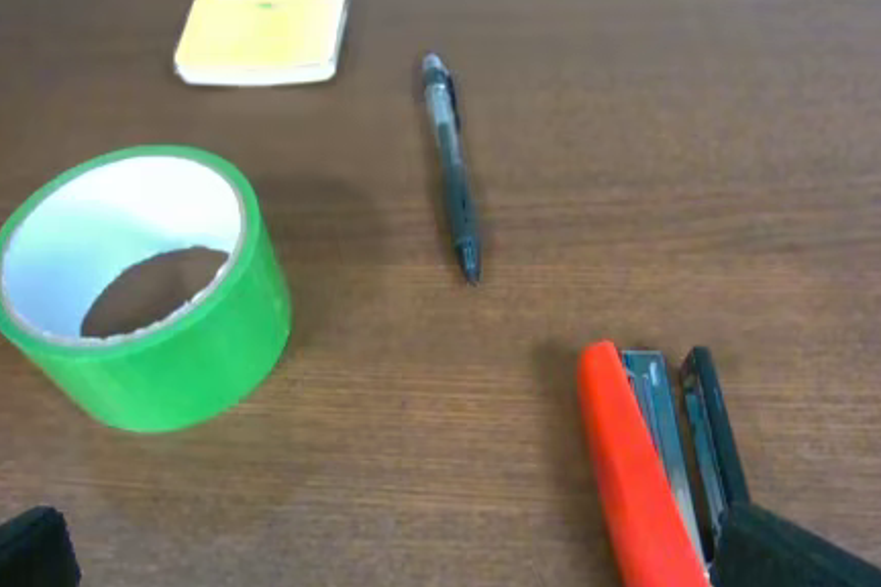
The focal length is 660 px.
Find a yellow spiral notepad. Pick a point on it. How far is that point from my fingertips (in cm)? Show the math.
Where the fingertips would meet: pixel (396, 541), depth ≈ 9.5 cm
Yellow spiral notepad: pixel (264, 27), depth ≈ 34.6 cm
Ahead = object depth − fingertip depth = 34.6 − 9.5 = 25.1 cm
Right of the fingertips ≈ -7.2 cm
Down from the fingertips ≈ -18.0 cm
Distance = √(ahead² + right² + down²) = √(25.1² + (-7.2)² + (-18.0)²) = 31.7 cm
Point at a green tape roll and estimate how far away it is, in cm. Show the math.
Pixel: (153, 200)
Opposite edges: (89, 162), (182, 426)
Size in pixels = √((182 − 89)² + (426 − 162)²) = 280 px
True size ≈ 9.7 cm
Distance from the camera = focal length × true size ÷ size in pixels = 660 × 9.7 ÷ 280 = 22.9 cm
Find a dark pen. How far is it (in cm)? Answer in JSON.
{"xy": [439, 90], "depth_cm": 30.9}
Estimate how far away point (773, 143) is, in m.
0.282
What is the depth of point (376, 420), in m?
0.223
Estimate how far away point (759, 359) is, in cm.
22.5
